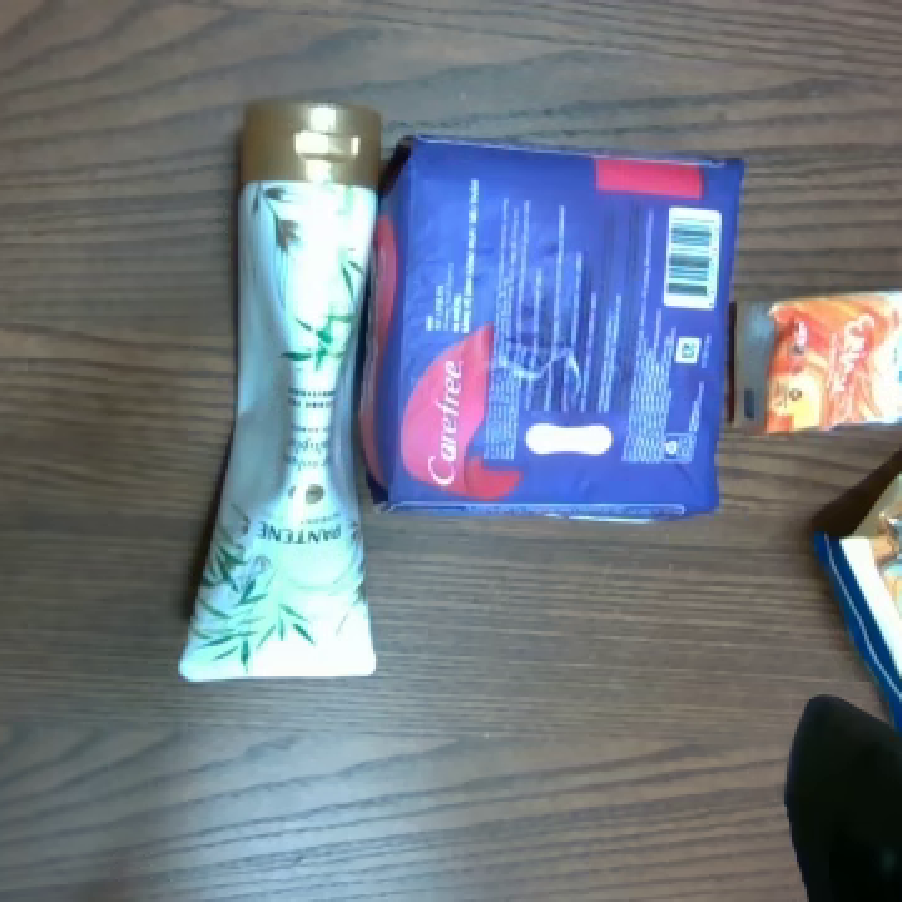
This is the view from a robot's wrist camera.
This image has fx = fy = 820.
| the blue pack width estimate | 0.121 m |
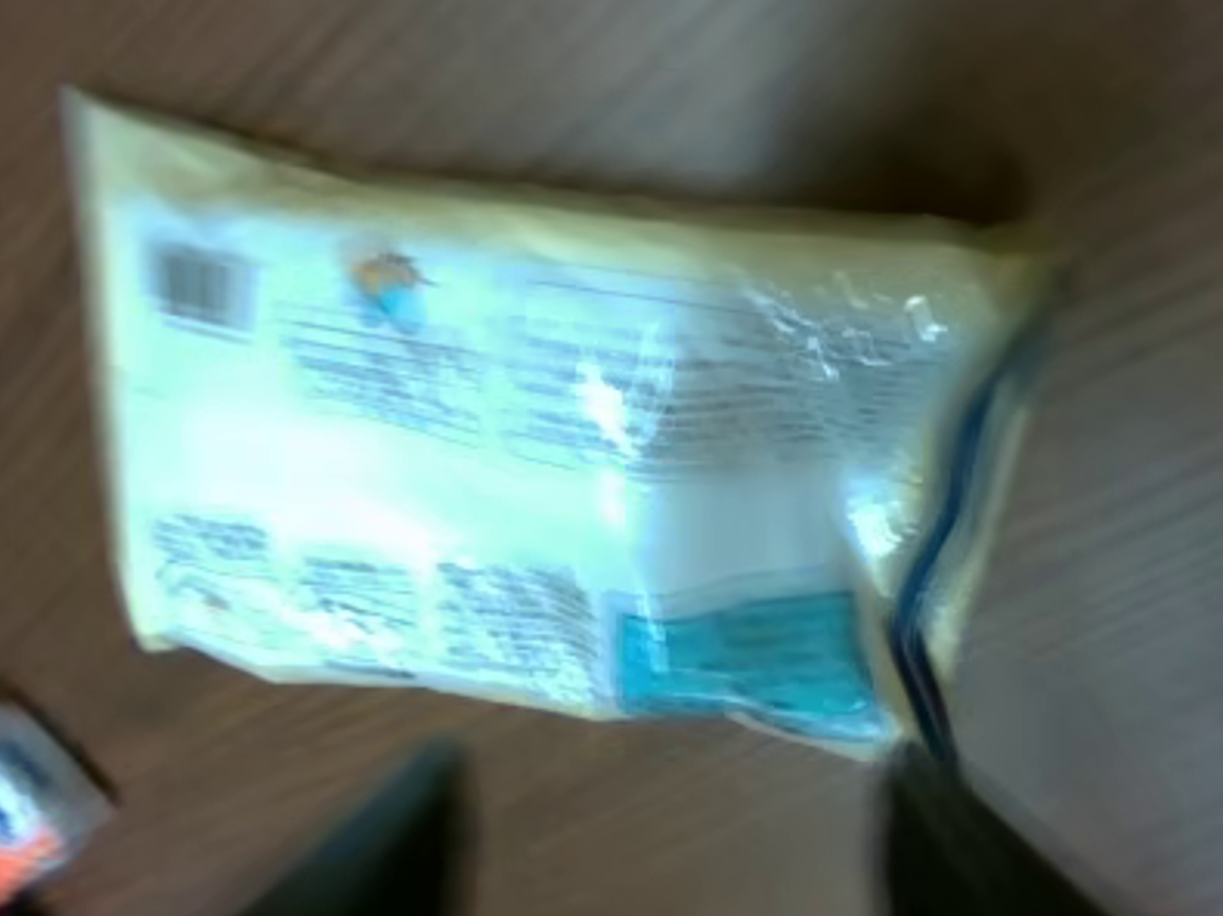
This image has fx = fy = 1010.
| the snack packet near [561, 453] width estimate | 0.117 m |
